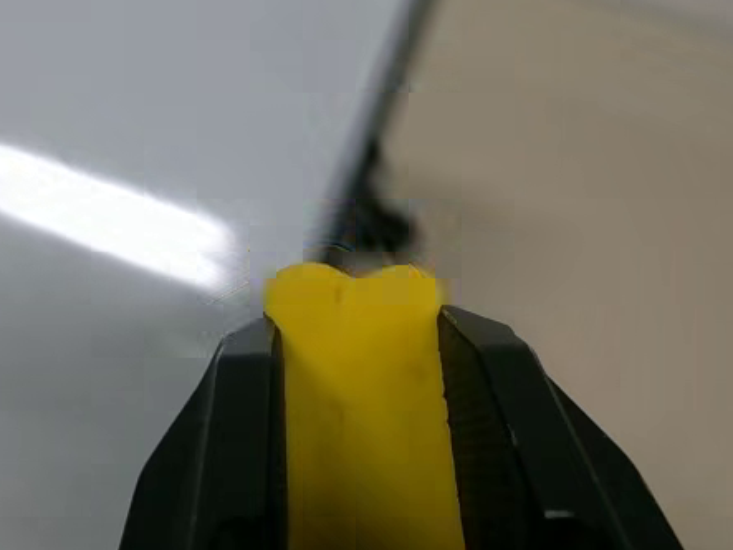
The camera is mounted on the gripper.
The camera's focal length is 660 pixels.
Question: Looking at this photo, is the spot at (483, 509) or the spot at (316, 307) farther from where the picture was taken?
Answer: the spot at (316, 307)

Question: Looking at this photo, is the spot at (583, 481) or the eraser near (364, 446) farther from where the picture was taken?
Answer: the eraser near (364, 446)

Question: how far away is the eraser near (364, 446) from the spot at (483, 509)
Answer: around 2 centimeters

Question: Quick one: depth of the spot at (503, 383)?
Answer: around 8 centimeters

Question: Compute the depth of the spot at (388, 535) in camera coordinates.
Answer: around 9 centimeters

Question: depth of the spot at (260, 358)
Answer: around 8 centimeters

